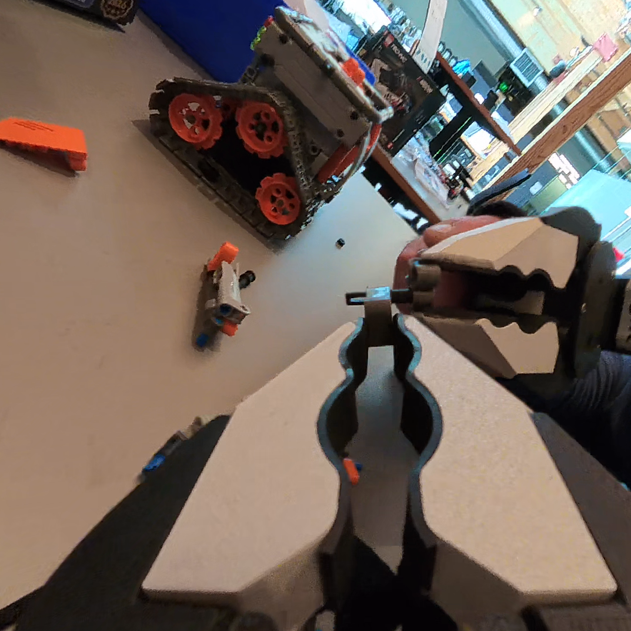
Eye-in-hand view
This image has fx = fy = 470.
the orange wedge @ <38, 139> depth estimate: 25.9 centimeters
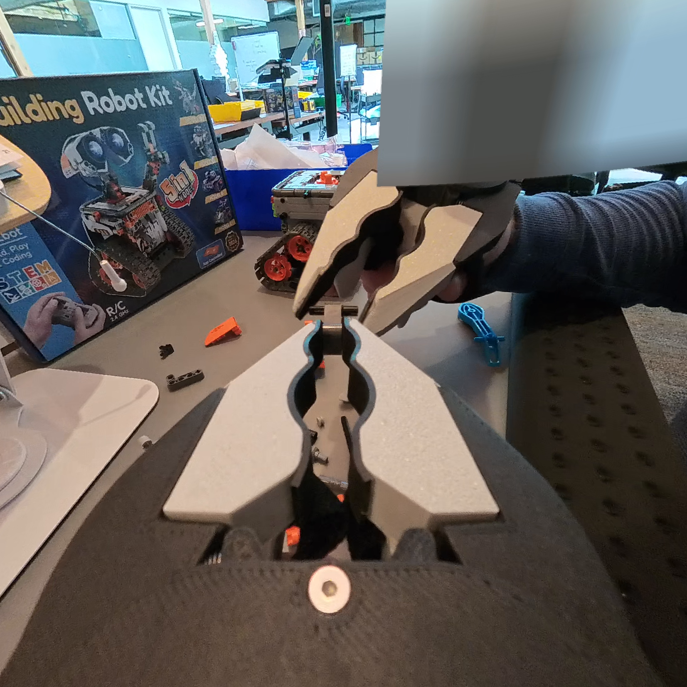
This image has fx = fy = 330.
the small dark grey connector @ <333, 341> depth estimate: 13.6 centimeters
